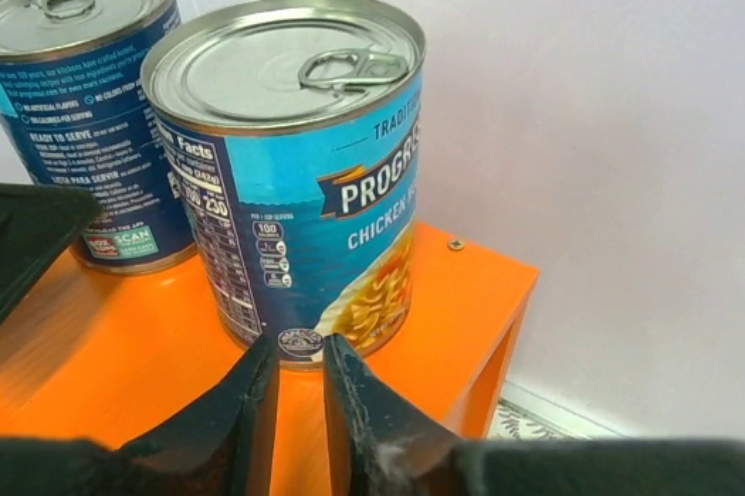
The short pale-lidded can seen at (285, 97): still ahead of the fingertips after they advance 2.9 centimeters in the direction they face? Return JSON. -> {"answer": true}
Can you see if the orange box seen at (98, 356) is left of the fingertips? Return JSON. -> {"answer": true}
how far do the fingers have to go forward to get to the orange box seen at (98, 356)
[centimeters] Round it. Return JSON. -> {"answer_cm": 4}
